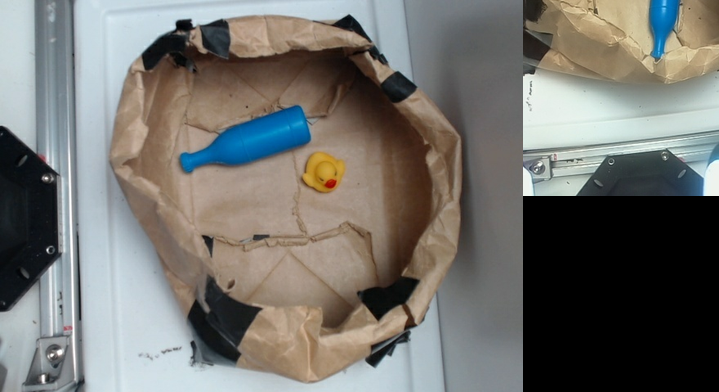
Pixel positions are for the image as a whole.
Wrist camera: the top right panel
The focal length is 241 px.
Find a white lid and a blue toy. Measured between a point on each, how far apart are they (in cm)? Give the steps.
White lid: at (608, 112), depth: about 28.9 cm
Blue toy: at (665, 4), depth: about 27.1 cm
Difference in the image plane: about 14.1 cm
Depth difference = 28.9 - 27.1 = 1.8 cm
Distance = sqrt(difference in the image plane^2 + depth difference^2) = sqrt(14.1^2 + 1.8^2) = 14.2 cm
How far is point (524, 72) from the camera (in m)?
0.29
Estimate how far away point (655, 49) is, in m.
0.28
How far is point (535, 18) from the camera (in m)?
0.20
